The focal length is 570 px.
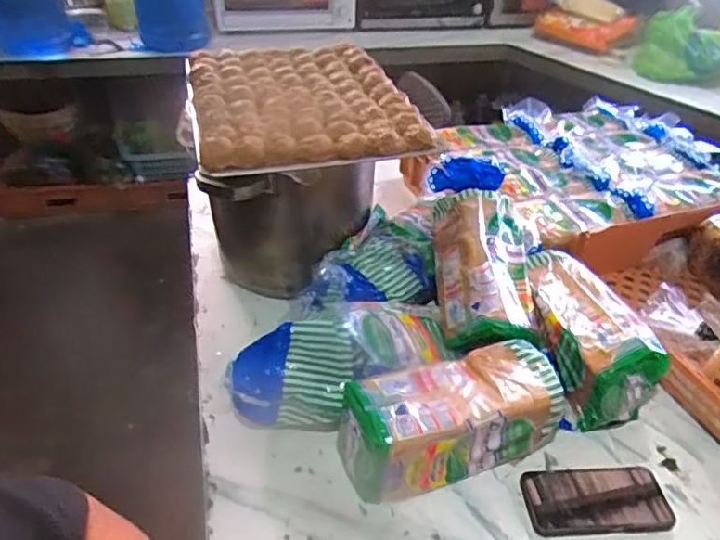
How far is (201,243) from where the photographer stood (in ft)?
3.74

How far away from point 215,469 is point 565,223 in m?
0.72

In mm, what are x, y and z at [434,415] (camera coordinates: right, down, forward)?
(85, 166, 647)

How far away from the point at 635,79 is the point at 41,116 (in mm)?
2529

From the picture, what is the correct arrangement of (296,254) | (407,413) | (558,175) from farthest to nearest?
(558,175), (296,254), (407,413)

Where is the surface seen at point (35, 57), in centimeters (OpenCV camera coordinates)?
(-126.1, -82.5, 225.6)

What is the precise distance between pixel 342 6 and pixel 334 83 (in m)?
1.78

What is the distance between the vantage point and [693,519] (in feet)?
2.23

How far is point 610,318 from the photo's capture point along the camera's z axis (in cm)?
81.7

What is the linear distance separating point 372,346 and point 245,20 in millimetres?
2232

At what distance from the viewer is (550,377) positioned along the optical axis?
2.331ft

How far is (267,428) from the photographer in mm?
763

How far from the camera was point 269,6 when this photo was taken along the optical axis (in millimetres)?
2596

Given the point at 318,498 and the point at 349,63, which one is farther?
the point at 349,63

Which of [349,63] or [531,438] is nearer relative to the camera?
[531,438]

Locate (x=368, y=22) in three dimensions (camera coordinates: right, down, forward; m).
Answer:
(0.042, -1.168, 2.690)

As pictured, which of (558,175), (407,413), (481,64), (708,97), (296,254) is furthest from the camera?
(481,64)

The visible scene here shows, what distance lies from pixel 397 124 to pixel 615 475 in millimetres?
546

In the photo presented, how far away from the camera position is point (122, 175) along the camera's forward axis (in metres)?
2.36

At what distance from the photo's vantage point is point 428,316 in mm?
861

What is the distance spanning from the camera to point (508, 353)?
75.5 cm

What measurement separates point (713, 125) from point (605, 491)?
1848 millimetres
